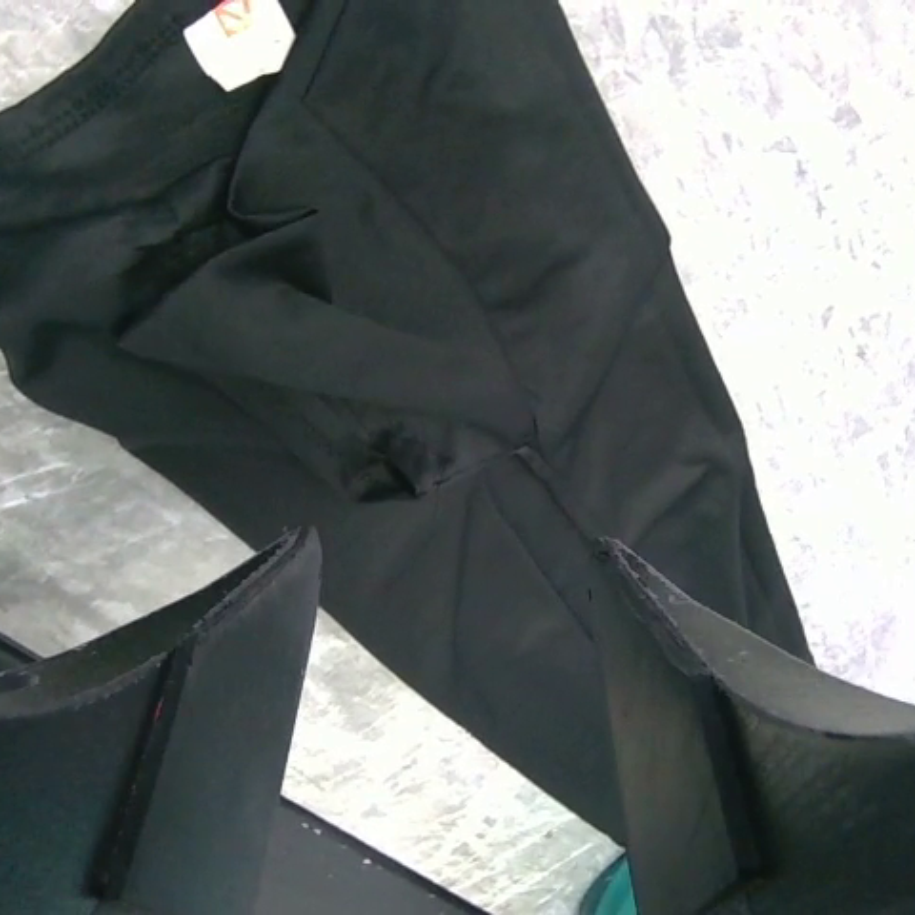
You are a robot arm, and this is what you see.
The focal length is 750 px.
> which way should the white label move sideways to be horizontally centered in the image? one word please.
right
> In this image, should the gripper shift left or right to widen the gap between itself and the black fabric @ (x=361, y=290)?
right
> Is the gripper's fingertip position past the black fabric @ (x=361, y=290) after moving 20 centimeters forward?
yes
> In this photo, which way must the black fabric @ (x=361, y=290) travel vertically to reach the white label: up or down?
up
